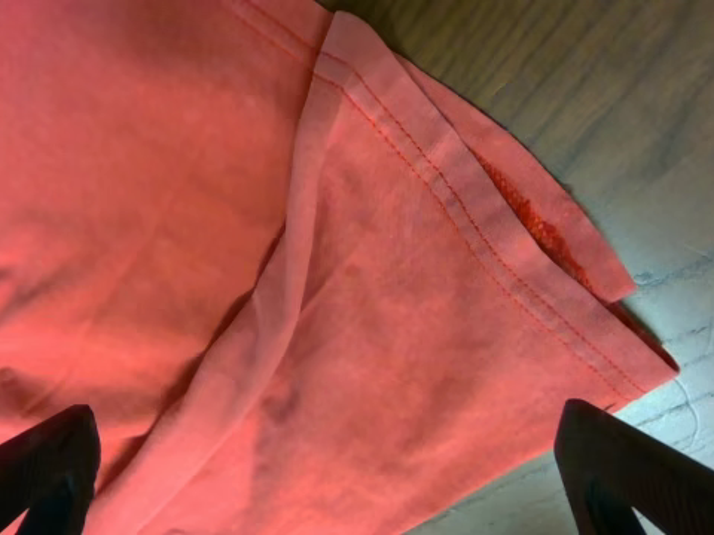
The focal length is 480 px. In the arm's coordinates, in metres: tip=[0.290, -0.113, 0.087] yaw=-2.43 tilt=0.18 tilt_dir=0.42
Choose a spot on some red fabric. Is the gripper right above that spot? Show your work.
Red fabric: at (189, 235)
Spot straight below the gripper: (367, 268)
Offset right in the picture ~ -0.073 m
Offset up in the picture ~ 0.007 m
Picture right, in the arm's axes = (cos(yaw), sin(yaw)) = (cos(-2.43), sin(-2.43)) = (-0.757, -0.653)
Picture up, in the arm's axes = (-sin(yaw), cos(yaw)) = (0.653, -0.757)
Move = offset right * picture right + offset up * picture up = -0.073 * (-0.757, -0.653) + 0.007 * (0.653, -0.757) = (0.060, 0.042) m
New position = tip + move = (0.290, -0.113) + (0.060, 0.042) = (0.350, -0.071) m
Distance to move = sqrt(0.060**2 + 0.042**2) = 0.073 m
Lined up (within 0.02 m)? 0.073 >= 0.02, so no
